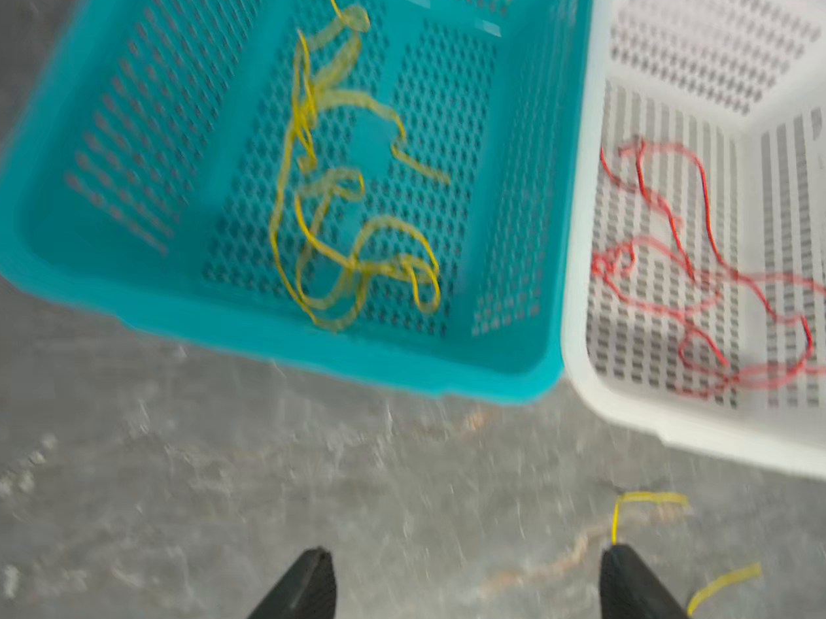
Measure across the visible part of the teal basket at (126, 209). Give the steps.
Actual size ≈ 26.1 cm
Opposite edges: (20, 124), (573, 172)
Size in pixels = √((573 - 20)² + (172 - 124)²) = 555 px
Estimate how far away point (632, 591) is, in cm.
7.9
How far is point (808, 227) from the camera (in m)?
0.370
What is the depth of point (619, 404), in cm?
22.4
